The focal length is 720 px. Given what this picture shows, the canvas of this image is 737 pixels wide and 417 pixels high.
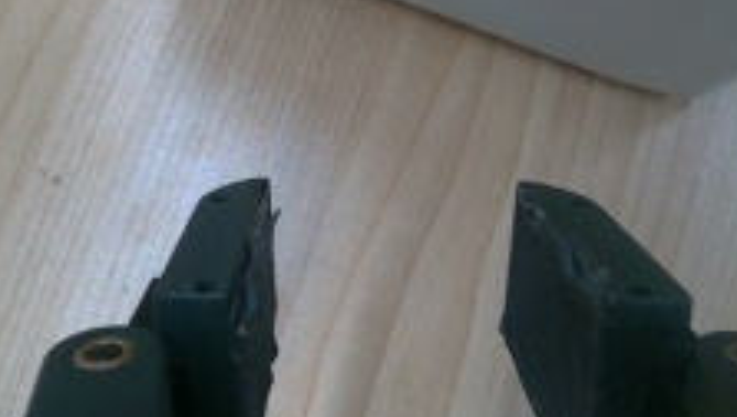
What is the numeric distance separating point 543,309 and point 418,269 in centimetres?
8.1

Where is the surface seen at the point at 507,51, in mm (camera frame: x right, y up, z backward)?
(35, 40, -188)

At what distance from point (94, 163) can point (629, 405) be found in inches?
5.67

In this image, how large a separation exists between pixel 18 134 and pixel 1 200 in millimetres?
17

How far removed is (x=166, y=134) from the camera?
182 millimetres

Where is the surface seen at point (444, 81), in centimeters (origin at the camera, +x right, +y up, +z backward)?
(1.9, 3.2, -18.6)

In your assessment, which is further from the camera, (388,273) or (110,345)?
(388,273)

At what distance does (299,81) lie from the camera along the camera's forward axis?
185mm

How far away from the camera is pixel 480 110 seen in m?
0.185

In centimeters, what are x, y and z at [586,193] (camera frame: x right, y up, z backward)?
(5.4, 0.3, -18.2)

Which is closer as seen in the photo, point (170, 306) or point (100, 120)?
point (170, 306)

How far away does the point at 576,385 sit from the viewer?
8.5 cm

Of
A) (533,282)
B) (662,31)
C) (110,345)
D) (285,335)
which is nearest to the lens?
(110,345)

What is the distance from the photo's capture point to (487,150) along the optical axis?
0.183 meters

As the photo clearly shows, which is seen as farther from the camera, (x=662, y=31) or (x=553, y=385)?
(x=662, y=31)

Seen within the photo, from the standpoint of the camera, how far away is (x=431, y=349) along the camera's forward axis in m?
0.173

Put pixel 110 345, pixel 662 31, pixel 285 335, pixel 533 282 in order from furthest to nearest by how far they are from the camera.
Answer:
pixel 285 335
pixel 662 31
pixel 533 282
pixel 110 345

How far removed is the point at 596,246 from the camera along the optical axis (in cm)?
9.0

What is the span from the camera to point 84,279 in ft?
0.572

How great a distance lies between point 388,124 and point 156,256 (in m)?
0.067

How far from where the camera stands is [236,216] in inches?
3.91

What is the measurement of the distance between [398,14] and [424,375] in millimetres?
92
